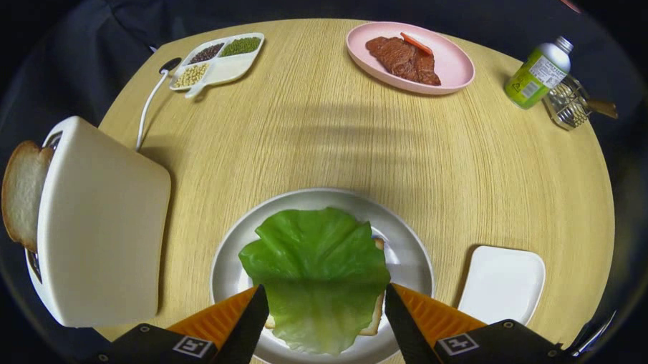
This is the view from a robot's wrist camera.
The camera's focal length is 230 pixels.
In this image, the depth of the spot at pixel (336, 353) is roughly 15.2 cm.
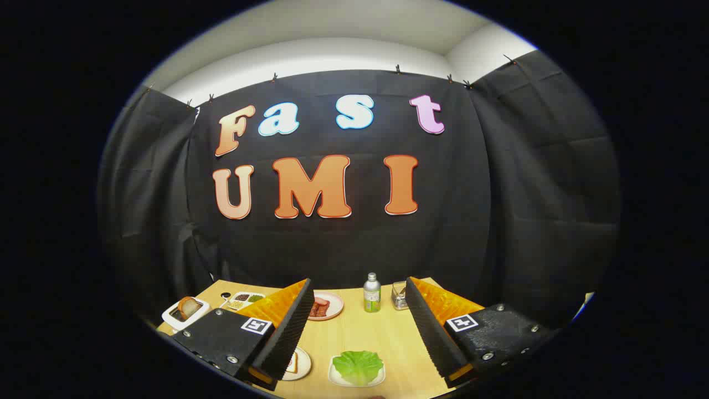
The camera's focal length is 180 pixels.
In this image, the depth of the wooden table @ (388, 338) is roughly 41.4 cm.
